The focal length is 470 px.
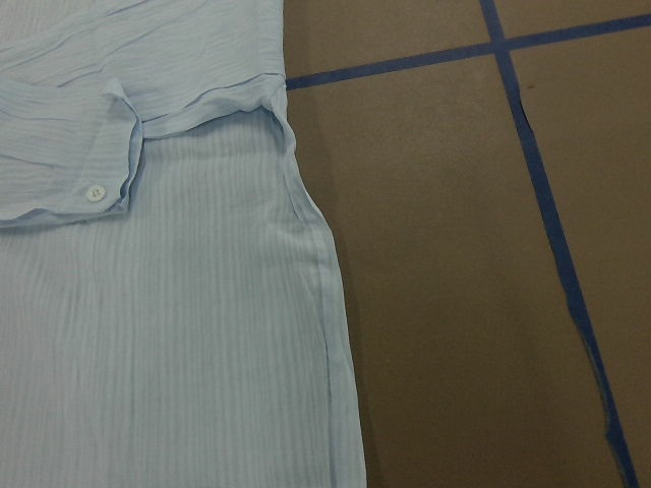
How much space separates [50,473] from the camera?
0.271 m

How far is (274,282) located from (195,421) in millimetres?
92

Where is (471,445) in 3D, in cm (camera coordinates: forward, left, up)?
(25.1, -7.7, -10.9)

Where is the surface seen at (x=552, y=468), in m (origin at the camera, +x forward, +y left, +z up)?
(0.243, -0.117, -0.117)

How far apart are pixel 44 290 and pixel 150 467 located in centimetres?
13.6

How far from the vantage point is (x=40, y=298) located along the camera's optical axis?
12.11 inches

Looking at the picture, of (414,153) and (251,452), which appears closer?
(251,452)

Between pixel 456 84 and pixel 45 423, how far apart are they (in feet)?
1.119

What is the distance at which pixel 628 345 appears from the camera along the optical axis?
0.845 feet

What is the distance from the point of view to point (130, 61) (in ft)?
1.210

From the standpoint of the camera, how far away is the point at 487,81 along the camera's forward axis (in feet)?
1.061

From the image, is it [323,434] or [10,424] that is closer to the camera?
[323,434]

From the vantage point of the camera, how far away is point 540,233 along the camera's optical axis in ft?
0.932

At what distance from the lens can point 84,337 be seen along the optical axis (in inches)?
11.67

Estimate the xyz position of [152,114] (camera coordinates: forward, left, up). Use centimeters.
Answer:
(34.6, 12.8, 9.4)

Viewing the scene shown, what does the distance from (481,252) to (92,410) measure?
252mm

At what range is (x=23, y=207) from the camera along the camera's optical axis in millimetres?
331

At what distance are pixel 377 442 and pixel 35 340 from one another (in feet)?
0.730

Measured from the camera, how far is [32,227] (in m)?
0.326

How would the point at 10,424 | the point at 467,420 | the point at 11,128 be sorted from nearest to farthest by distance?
the point at 467,420
the point at 10,424
the point at 11,128

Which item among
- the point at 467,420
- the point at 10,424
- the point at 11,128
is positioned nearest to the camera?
the point at 467,420
